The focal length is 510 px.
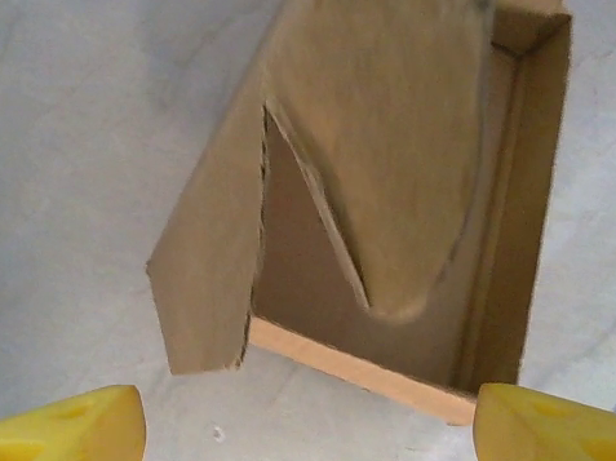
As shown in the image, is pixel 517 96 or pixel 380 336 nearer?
pixel 380 336

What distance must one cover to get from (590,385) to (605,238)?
0.341 feet

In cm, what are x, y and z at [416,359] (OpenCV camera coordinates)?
(6.5, 7.7, 30.4)

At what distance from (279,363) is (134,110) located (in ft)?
0.602

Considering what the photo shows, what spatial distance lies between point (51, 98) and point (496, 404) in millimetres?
321

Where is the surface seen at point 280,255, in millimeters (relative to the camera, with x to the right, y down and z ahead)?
(-16, 15, 308)

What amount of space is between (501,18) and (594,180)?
0.136 metres

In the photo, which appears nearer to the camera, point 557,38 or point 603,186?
point 557,38

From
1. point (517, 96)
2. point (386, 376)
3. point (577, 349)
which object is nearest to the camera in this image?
point (386, 376)

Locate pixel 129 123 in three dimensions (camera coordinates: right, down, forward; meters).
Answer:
(-0.114, -0.068, 0.321)

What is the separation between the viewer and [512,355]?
263 mm

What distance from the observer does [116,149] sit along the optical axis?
315 mm

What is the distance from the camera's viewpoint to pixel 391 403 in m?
0.308

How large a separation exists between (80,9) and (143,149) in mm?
109

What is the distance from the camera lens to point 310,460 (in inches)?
11.48

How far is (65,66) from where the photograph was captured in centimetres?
32.2

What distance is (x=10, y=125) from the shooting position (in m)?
0.307

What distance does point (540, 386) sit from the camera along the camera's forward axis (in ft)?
1.073

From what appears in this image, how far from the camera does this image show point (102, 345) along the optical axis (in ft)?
0.941

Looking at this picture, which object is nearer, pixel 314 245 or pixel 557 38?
pixel 314 245

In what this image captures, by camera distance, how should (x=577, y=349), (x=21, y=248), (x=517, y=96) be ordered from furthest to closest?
1. (x=517, y=96)
2. (x=577, y=349)
3. (x=21, y=248)

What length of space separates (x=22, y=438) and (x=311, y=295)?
0.784 feet

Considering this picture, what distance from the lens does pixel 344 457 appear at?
0.969ft
